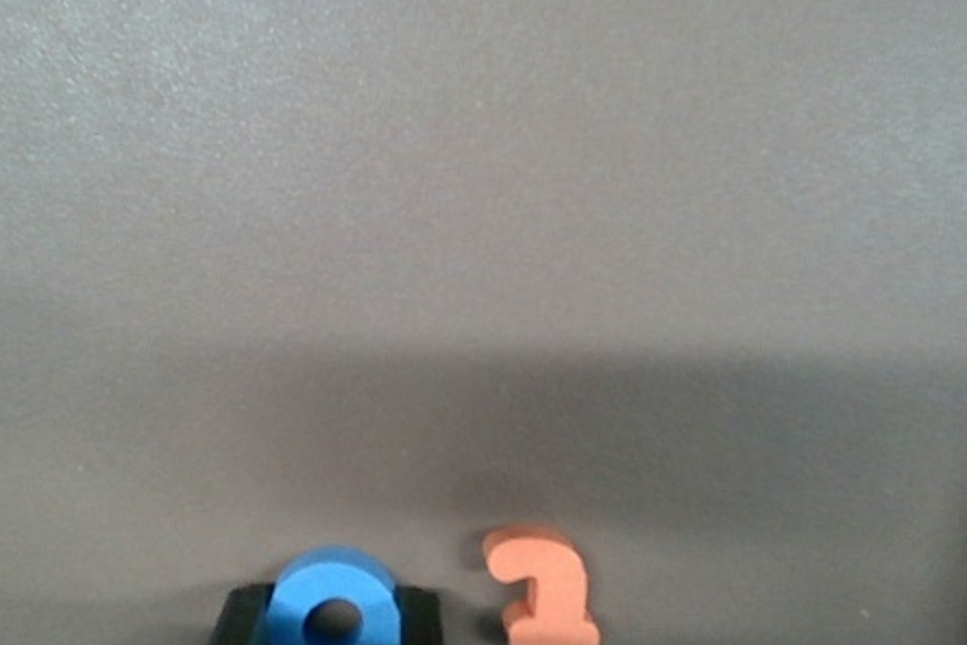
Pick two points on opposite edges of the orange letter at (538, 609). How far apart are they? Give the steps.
Actual span: about 1.5 cm
Edges: (504, 619), (584, 597)
Span in pixels = sqrt((584 - 504)^2 + (619 - 597)^2) = 83 px
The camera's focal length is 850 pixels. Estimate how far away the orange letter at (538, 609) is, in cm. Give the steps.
Distance = focal length * actual span / span in pixels = 850 * 1.5 / 83 = 15.4 cm
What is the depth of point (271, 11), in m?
0.149
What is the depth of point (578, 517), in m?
0.158
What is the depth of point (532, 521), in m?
0.158
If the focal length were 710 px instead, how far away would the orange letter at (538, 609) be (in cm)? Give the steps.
Distance = focal length * actual span / span in pixels = 710 * 1.5 / 83 = 12.8 cm
